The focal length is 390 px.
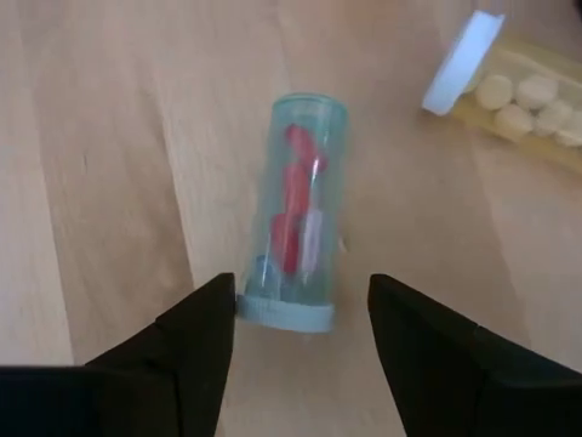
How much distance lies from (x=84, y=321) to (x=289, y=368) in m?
0.073

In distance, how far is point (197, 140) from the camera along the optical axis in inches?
5.38

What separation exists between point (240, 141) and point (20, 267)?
0.307ft

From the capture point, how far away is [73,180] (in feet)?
0.457

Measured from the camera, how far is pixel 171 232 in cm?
13.3

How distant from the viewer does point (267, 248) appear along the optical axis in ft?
0.386

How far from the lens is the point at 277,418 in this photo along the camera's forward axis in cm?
12.3

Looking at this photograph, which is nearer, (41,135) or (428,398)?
(428,398)

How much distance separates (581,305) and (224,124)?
12.3 cm

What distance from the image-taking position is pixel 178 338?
66 mm

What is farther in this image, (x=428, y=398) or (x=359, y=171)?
(x=359, y=171)

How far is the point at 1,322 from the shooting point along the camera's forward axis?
0.134 m

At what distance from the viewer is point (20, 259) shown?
0.137 metres

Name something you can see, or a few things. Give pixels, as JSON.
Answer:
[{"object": "small clear tube", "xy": [295, 213]}]

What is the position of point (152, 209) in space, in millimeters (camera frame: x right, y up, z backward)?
(-49, 3, -135)

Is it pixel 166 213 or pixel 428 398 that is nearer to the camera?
pixel 428 398

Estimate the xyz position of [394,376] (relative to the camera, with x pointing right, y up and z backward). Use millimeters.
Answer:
(23, -36, -90)
